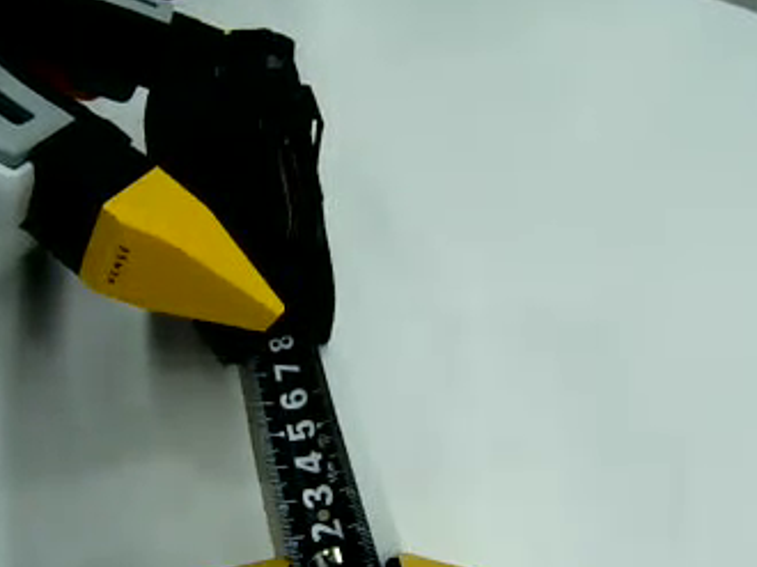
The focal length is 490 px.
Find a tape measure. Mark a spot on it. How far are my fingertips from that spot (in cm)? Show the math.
Where the fingertips would meet: pixel (360, 539), depth ≈ 12.5 cm
Tape measure: pixel (317, 513), depth ≈ 11.3 cm
Forward = object depth − fingertip depth = 11.3 − 12.5 = -1.2 cm
Right of the fingertips ≈ -1.1 cm
Down from the fingertips ≈ -1.4 cm
Straight-line distance = √(forward² + right² + down²) = √((-1.2)² + (-1.1)² + (-1.4)²) = 2.1 cm
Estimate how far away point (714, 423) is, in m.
0.14
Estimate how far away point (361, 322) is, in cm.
16.7
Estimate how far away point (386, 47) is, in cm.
27.2
